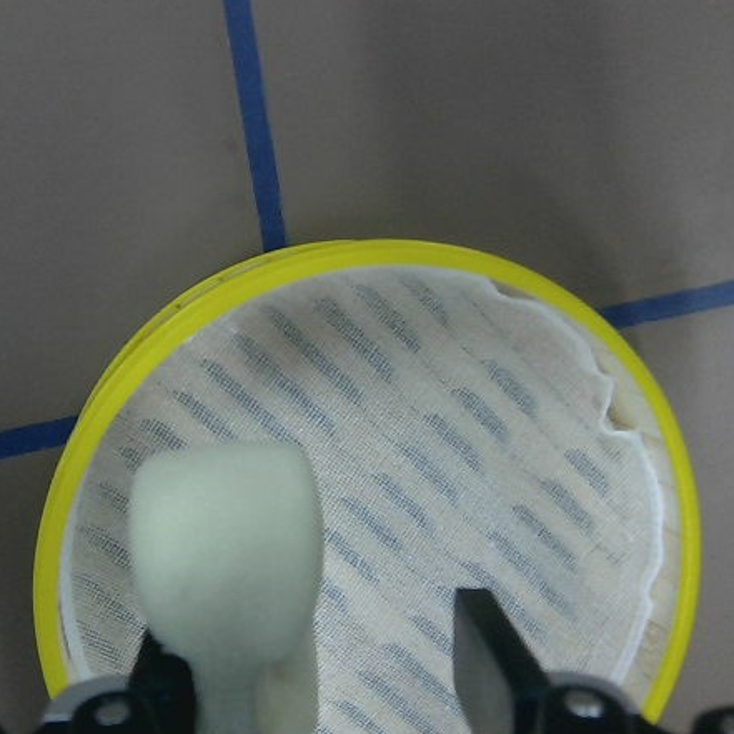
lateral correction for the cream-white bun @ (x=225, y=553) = Left.
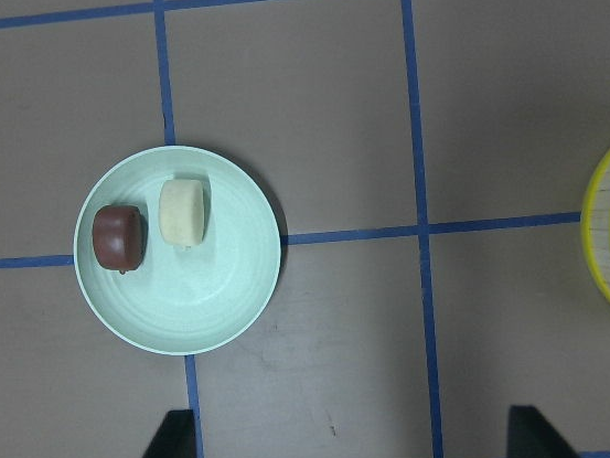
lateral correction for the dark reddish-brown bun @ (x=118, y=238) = Left.
